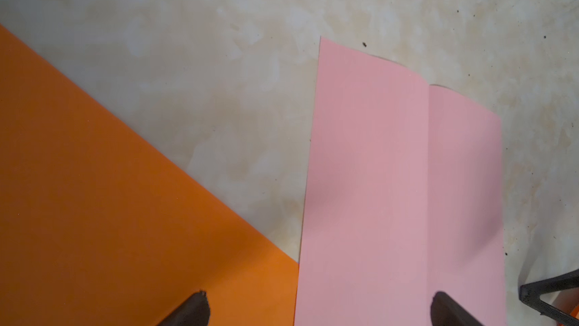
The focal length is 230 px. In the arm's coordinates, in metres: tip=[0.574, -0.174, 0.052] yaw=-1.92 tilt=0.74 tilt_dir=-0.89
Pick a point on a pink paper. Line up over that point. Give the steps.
Pink paper: at (403, 212)
Going straight down, the gripper lands at: (293, 283)
Offset right in the picture ≈ 0.083 m
Offset up in the picture ≈ 0.037 m
Picture right, in the arm's axes = (cos(yaw), sin(yaw)) = (cos(-1.92), sin(-1.92)) = (-0.342, -0.940)
Picture up, in the arm's axes = (-sin(yaw), cos(yaw)) = (0.940, -0.342)
Move = offset right × picture right + offset up × picture up = 0.083 × (-0.342, -0.940) + 0.037 × (0.940, -0.342) = (0.006, -0.091) m
Goal = tip + move = (0.574, -0.174) + (0.006, -0.091) = (0.580, -0.265) m
Distance to move = √(0.006² + (-0.091)²) = 0.091 m
Lined up before moving (within 0.02 m)? 0.091 ≥ 0.02, so no
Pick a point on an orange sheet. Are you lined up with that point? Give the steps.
Orange sheet: at (117, 236)
Going straight down, the gripper lands at: (293, 283)
Offset right in the picture ≈ -0.079 m
Offset up in the picture ≈ 0.028 m
Picture right, in the arm's axes = (cos(yaw), sin(yaw)) = (cos(-1.92), sin(-1.92)) = (-0.342, -0.940)
Picture up, in the arm's axes = (-sin(yaw), cos(yaw)) = (0.940, -0.342)
Move = offset right × picture right + offset up × picture up = -0.079 × (-0.342, -0.940) + 0.028 × (0.940, -0.342) = (0.053, 0.065) m
Goal = tip + move = (0.574, -0.174) + (0.053, 0.065) = (0.627, -0.109) m
Distance to move = √(0.053² + 0.065²) = 0.084 m
Lined up (within 0.02 m)? 0.084 ≥ 0.02, so no
